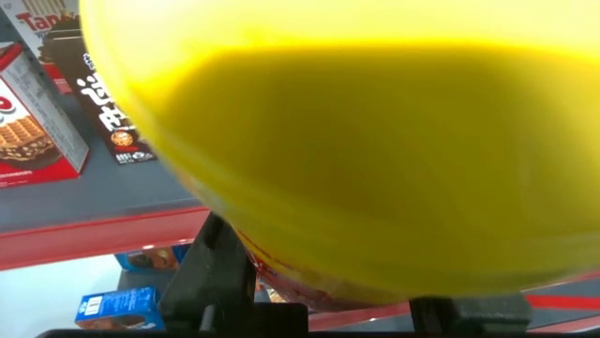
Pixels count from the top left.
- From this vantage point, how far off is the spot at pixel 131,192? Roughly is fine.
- about 34 cm
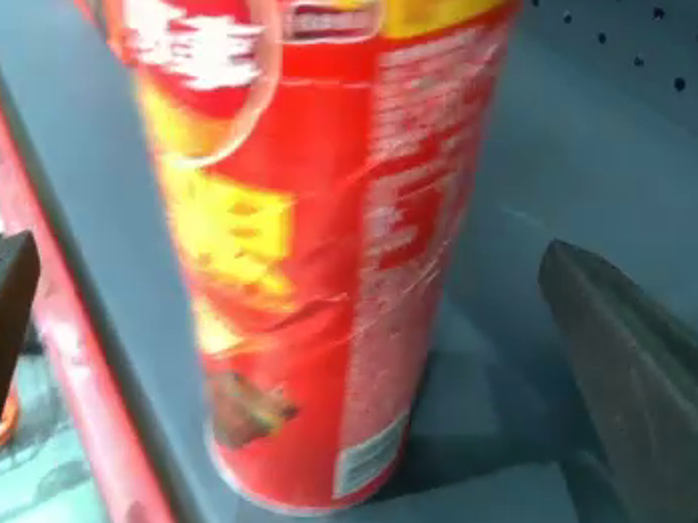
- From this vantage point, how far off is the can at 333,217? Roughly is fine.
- about 11 cm
